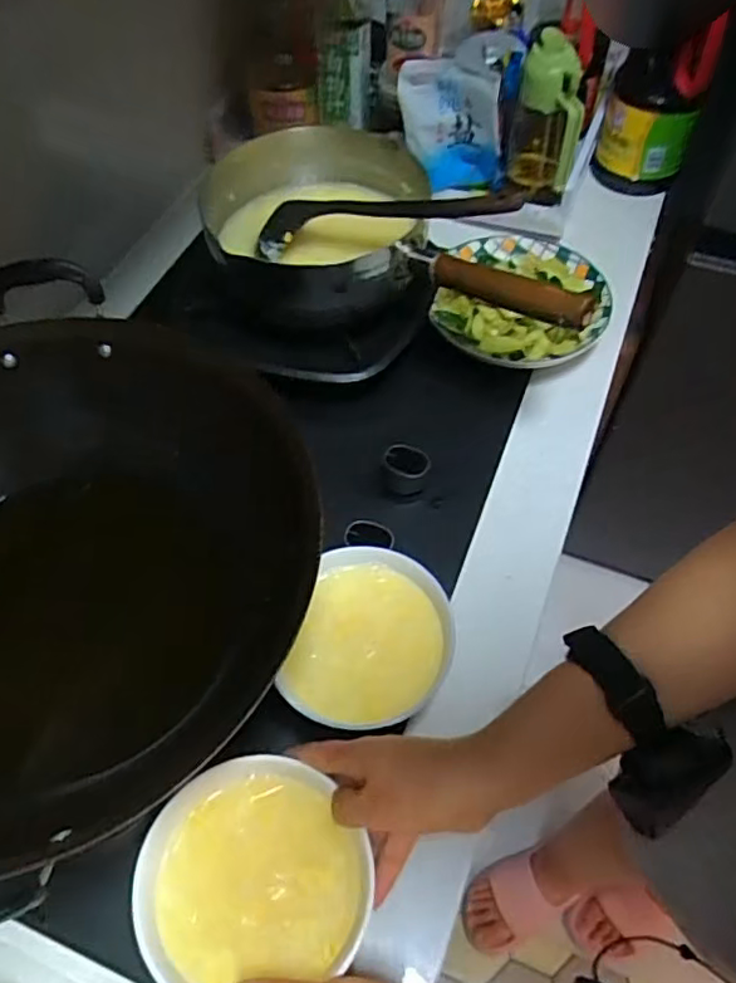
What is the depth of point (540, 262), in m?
0.762
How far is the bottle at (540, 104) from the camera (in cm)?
83.0
